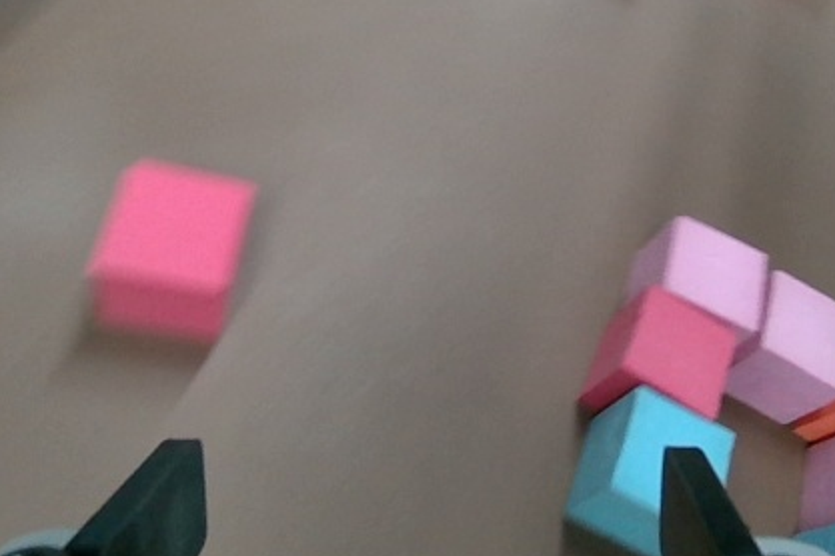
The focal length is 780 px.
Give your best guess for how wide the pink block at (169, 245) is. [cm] 6.3 centimeters
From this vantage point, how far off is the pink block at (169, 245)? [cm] 36.7 centimeters
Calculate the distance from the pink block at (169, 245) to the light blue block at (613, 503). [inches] 10.0 inches
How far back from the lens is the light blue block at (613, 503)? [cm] 39.0 centimeters
